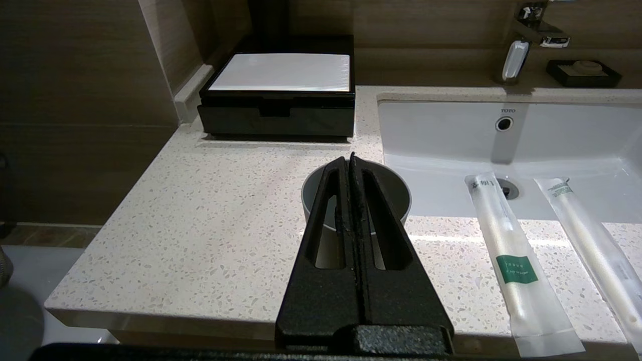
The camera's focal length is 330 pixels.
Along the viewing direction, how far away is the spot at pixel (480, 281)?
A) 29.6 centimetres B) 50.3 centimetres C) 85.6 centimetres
A) 29.6 centimetres
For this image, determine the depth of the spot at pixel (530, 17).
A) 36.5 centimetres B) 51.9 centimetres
B) 51.9 centimetres
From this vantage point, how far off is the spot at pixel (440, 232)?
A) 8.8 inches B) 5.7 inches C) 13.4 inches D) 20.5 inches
C) 13.4 inches
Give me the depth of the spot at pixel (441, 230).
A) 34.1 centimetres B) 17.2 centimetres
A) 34.1 centimetres
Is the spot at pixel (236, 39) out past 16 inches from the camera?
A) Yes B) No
A) Yes
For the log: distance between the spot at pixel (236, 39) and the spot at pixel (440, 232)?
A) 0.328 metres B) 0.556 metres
B) 0.556 metres
